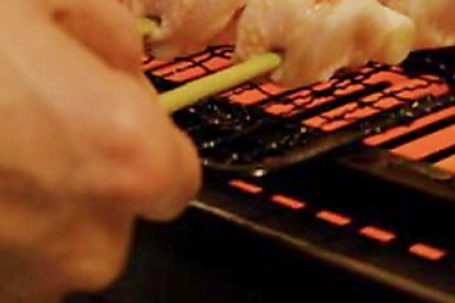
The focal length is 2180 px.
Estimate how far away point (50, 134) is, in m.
0.558
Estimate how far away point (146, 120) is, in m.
0.564
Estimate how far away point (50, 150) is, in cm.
55.8
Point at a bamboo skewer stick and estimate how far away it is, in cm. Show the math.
Location: (211, 79)
Edges: (160, 95), (280, 63)
Span in pixels = √((280 - 160)² + (95 - 63)²) = 124 px
True span ≈ 4.0 cm
Distance from the camera = focal length × true span / span in pixels = 2180 × 4.0 / 124 = 70.3 cm
